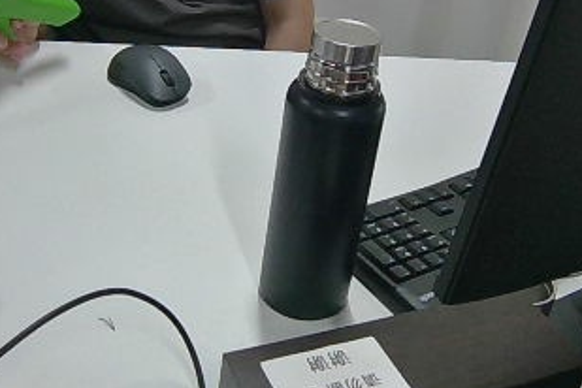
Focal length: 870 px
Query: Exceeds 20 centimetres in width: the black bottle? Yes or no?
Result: No.
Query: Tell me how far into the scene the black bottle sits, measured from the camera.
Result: 58.3 centimetres.
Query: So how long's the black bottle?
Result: 22.7 centimetres.
